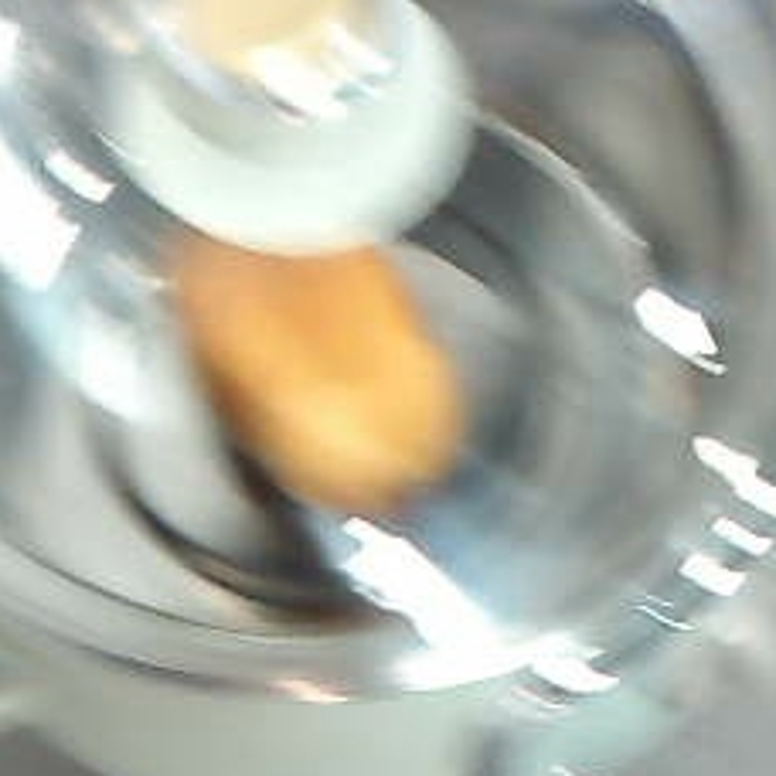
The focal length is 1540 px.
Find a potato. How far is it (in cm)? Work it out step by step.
Position in the image: (321, 369)
Opposite edges: (220, 413), (412, 303)
Apparent size = √((412 - 220)² + (413 - 303)²) = 221 px
True size ≈ 5.8 cm
Depth = focal length × true size / apparent size = 1540 × 5.8 / 221 = 40.4 cm
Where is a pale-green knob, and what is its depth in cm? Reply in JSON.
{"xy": [280, 66], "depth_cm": 29.4}
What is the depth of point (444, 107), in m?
0.313
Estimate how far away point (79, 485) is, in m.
0.417
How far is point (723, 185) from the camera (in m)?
0.373
